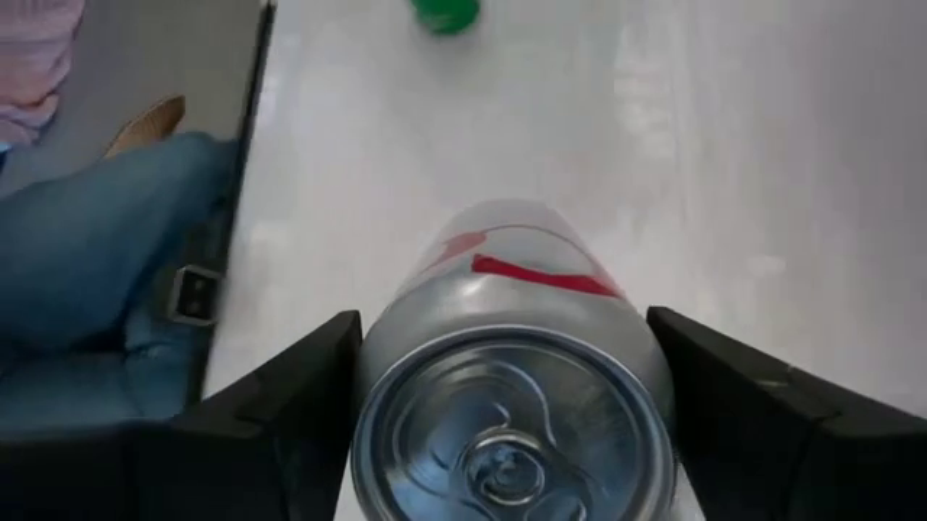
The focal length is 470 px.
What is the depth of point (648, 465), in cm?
7.7
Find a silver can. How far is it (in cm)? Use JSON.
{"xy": [516, 384], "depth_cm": 7.8}
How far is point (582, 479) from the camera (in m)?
0.079
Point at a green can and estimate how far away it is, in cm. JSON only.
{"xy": [455, 20], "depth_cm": 42.1}
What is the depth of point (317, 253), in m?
0.409
